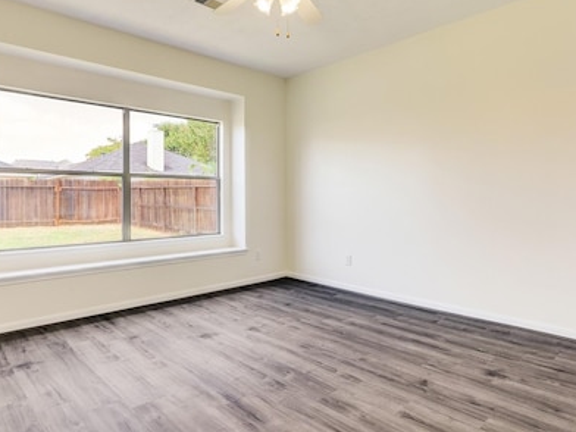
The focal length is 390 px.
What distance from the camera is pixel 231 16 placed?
3401mm

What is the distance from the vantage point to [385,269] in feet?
13.9

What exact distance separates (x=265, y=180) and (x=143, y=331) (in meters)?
2.51

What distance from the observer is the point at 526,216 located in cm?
323

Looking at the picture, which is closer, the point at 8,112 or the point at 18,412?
the point at 18,412

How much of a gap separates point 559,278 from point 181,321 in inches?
126

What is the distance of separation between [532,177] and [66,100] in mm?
4297

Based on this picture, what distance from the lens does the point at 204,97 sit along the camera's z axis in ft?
15.6

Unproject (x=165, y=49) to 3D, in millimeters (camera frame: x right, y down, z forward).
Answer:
(-1304, -1776, 4040)

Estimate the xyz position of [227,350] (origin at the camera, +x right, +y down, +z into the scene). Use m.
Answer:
(-0.46, 1.00, 2.91)

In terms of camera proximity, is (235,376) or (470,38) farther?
(470,38)

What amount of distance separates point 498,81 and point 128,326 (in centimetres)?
388

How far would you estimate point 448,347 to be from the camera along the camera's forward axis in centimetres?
294

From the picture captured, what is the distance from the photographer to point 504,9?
128 inches

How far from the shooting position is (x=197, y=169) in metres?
4.86

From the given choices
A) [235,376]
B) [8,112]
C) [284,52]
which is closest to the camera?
[235,376]

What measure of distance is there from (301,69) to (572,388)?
4.14 meters

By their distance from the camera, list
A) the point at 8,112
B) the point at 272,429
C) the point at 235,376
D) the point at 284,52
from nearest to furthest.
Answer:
1. the point at 272,429
2. the point at 235,376
3. the point at 8,112
4. the point at 284,52

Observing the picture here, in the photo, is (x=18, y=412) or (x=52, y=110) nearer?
(x=18, y=412)

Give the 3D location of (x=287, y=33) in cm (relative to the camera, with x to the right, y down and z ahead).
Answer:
(-1, -178, 369)

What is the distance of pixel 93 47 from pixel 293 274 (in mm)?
3504

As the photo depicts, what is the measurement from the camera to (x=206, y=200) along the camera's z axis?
4995 millimetres

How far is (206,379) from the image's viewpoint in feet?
8.02
